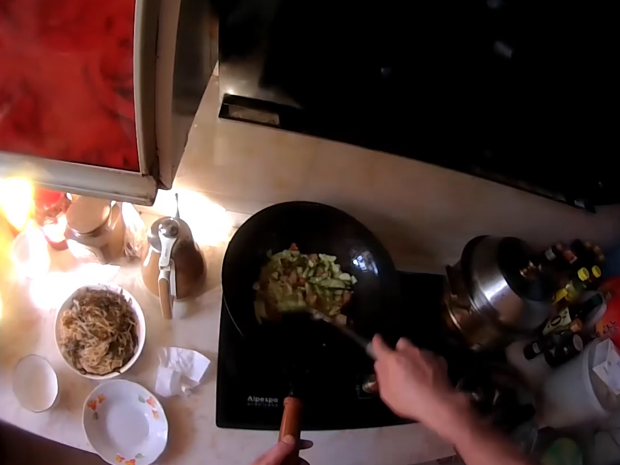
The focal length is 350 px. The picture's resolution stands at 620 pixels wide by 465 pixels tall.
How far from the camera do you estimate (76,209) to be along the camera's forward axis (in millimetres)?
596

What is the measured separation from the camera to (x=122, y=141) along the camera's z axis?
0.20 m

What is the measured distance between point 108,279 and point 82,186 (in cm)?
54.4

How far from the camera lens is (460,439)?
0.31 m

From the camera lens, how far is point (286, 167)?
2.243ft

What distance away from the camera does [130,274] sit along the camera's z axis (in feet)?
2.32

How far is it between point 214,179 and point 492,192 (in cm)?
68.5

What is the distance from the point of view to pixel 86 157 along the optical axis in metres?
0.21

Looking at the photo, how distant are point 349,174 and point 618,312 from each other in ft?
2.46

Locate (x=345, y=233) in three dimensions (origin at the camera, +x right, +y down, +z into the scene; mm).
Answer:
(65, 1, 646)

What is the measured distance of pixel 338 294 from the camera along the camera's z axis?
0.69 metres

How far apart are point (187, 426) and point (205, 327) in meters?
0.21

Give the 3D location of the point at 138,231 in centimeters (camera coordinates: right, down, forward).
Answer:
(-36.2, 0.1, 68.1)

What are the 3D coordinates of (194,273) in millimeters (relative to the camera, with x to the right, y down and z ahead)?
(-236, 84, 691)

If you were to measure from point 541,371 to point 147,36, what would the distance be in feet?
3.35

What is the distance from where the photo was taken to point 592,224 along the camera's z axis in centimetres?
79.8

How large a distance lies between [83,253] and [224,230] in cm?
33.4

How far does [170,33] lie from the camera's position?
0.526 ft
